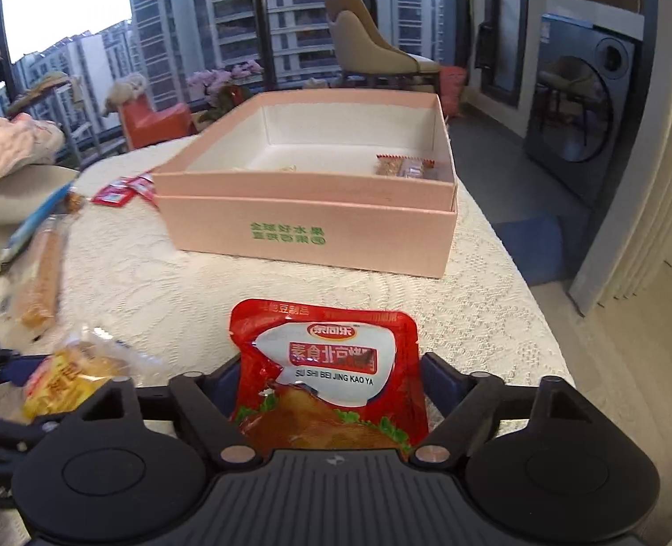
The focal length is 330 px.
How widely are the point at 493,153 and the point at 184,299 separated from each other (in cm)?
169.0

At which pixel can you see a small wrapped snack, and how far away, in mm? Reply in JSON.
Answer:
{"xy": [407, 168], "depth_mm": 258}

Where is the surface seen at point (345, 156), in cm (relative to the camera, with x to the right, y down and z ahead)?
(0.9, -11.9, 32.1)

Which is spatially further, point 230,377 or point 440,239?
point 440,239

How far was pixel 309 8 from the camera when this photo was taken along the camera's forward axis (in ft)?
5.310

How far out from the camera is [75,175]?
38.1 centimetres

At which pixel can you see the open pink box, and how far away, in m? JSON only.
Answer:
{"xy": [309, 232], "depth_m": 0.195}

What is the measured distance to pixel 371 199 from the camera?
171 mm

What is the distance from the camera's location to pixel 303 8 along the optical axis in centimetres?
161.2

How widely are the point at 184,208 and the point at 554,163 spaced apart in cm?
164.5

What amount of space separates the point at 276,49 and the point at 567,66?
5.582 feet

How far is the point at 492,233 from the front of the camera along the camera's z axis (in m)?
0.231

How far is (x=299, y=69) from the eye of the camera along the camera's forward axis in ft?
6.175

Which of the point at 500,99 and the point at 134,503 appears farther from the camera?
the point at 500,99

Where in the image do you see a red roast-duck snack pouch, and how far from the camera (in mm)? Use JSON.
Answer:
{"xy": [327, 369], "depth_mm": 120}

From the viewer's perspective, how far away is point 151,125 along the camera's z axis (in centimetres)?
140.7

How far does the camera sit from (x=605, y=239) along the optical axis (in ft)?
2.048

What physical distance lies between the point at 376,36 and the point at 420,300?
5.018ft

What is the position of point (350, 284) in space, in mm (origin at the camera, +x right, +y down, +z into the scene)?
(9, 7, 202)
